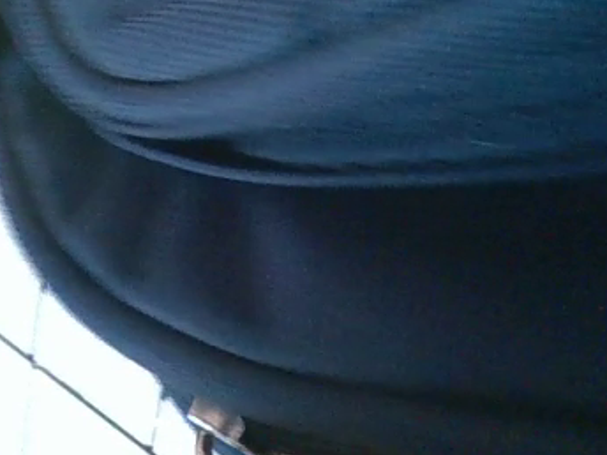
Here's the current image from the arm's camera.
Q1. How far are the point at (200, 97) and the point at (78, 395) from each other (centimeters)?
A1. Roughly 28.4 centimetres

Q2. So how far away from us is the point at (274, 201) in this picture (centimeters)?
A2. Roughly 8.0 centimetres

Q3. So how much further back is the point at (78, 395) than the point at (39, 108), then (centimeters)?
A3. Roughly 23.0 centimetres

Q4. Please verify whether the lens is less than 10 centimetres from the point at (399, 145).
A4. Yes

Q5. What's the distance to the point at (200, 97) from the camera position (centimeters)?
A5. Roughly 7.5 centimetres

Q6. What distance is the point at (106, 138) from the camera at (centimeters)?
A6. Roughly 8.8 centimetres

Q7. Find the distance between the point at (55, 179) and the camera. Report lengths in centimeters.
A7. Roughly 8.9 centimetres

